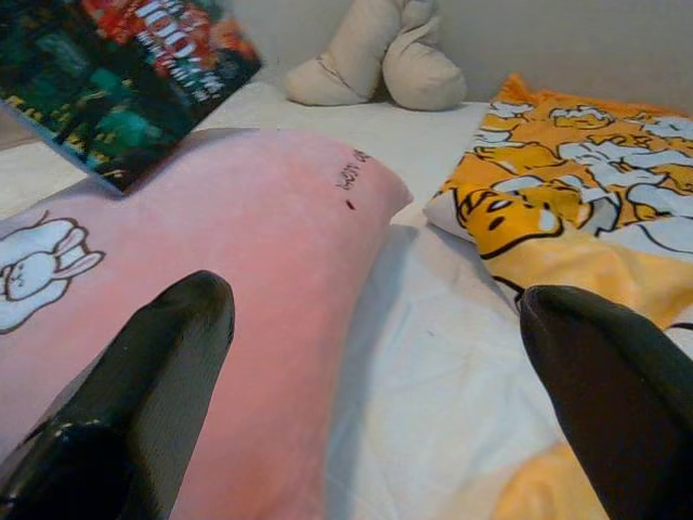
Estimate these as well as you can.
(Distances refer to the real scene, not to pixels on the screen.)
dist point [531, 178] to point [247, 392]: 55.8 cm
camera depth of point [512, 171]: 66.1 cm
point [247, 392] camera range: 19.9 cm
point [289, 235]/point [85, 388] farther from lens: point [289, 235]
camera-nearest of point [65, 192] and point [531, 178]: point [65, 192]
point [532, 234] depth: 37.8 cm
point [65, 192] to point [85, 388] dist: 27.7 cm
